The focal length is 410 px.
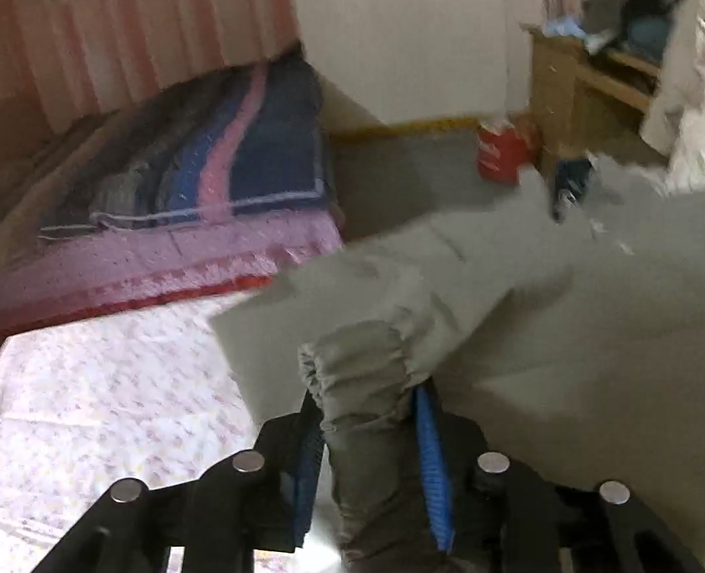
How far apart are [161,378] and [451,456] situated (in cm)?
22.0

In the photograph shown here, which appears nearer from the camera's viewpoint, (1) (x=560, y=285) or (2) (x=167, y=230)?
(1) (x=560, y=285)

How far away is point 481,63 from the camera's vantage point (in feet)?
6.720

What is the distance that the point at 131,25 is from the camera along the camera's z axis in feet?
6.862

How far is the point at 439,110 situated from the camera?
7.339ft

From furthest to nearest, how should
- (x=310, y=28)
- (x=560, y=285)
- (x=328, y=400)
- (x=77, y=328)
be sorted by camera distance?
(x=310, y=28)
(x=77, y=328)
(x=560, y=285)
(x=328, y=400)

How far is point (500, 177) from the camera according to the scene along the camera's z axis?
1.752 metres

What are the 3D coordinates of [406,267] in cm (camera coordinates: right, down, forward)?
(3.1, -1.1, 23.3)

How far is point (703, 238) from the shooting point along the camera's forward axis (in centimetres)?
21.3

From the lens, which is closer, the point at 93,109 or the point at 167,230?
the point at 167,230

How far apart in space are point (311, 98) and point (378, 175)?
24.27 inches

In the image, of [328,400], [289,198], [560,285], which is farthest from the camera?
[289,198]

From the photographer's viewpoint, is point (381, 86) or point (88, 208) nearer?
point (88, 208)

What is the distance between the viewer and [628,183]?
29.5 centimetres

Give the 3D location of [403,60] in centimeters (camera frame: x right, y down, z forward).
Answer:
(27.8, -127.5, 202.3)

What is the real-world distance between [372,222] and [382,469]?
1568 millimetres

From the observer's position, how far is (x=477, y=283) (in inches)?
8.14

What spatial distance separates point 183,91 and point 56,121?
54.56 inches

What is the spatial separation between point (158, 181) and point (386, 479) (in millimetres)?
1126

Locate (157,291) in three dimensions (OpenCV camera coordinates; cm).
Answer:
(-60.1, 1.5, 115.1)

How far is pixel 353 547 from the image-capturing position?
0.096m

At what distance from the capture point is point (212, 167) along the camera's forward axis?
102.1cm

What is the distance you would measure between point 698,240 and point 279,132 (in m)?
1.120
